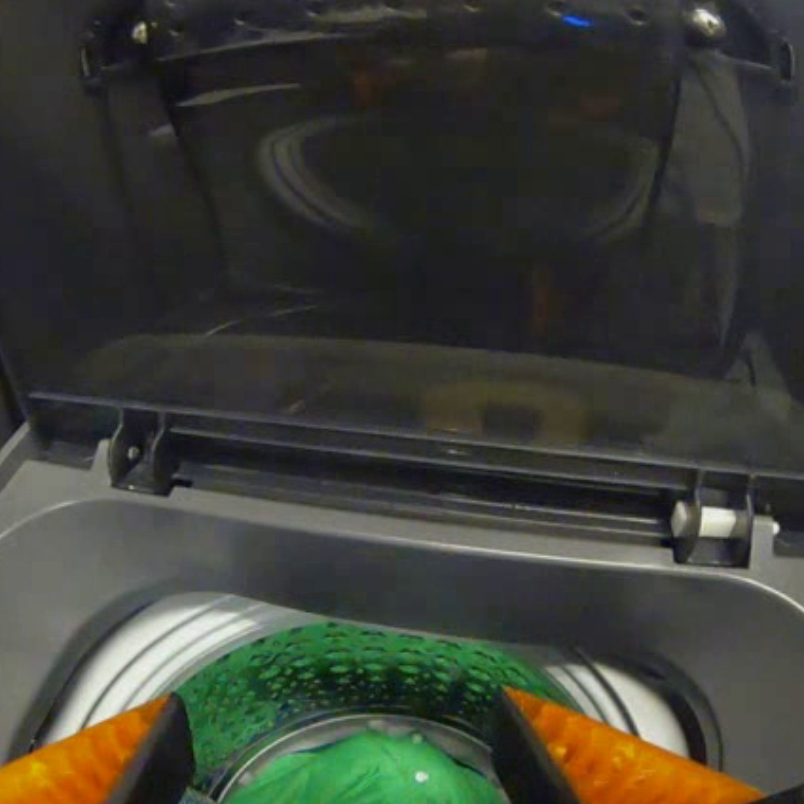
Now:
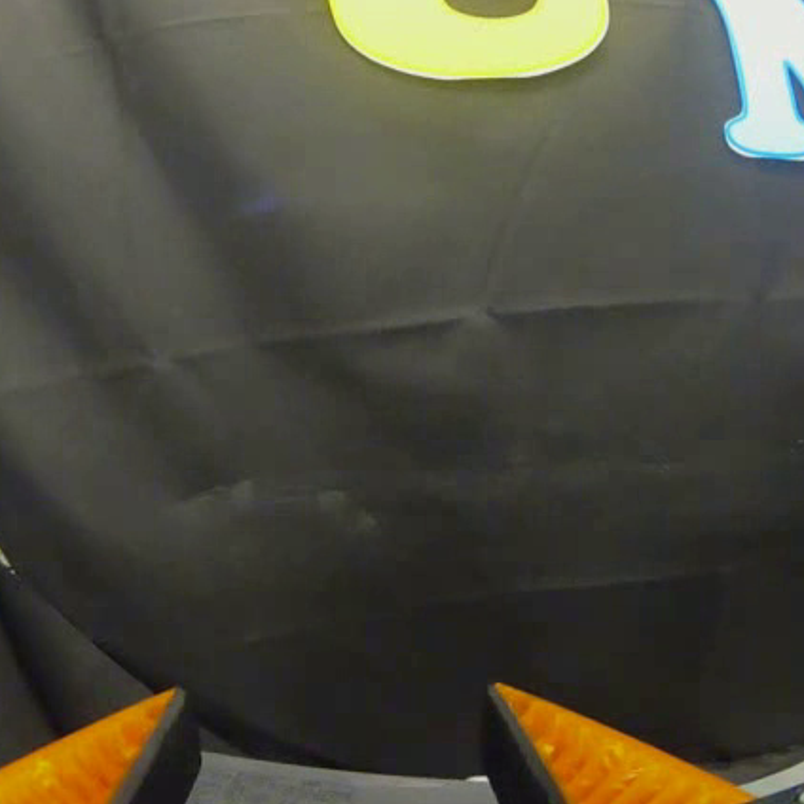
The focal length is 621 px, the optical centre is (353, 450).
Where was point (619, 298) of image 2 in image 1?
hidden
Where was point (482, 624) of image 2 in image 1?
hidden
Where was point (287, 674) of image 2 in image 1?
hidden
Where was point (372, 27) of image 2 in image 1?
out of view
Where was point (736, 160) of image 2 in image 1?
out of view
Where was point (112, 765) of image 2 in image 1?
on the gripper
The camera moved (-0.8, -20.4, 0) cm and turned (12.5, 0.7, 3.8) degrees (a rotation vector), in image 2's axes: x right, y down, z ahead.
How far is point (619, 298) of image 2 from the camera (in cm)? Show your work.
Match in image 1: hidden, so can't triangulate
Estimated depth ≈ 57.2 cm
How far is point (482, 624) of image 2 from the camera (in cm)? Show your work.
Match in image 1: hidden, so can't triangulate
Estimated depth ≈ 75.1 cm
